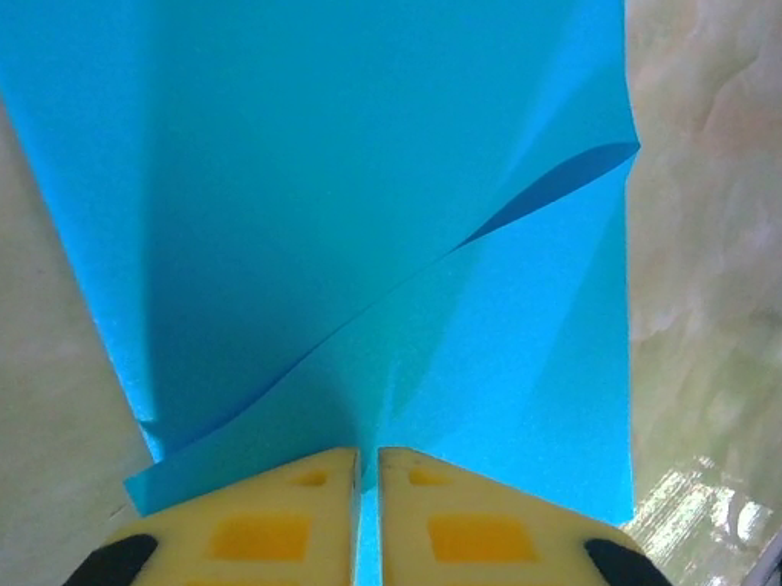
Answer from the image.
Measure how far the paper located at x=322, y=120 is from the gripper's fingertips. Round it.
About 0.05 meters.
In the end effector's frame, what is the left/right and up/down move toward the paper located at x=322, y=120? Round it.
Left by 0.01 meters and up by 0.05 meters.
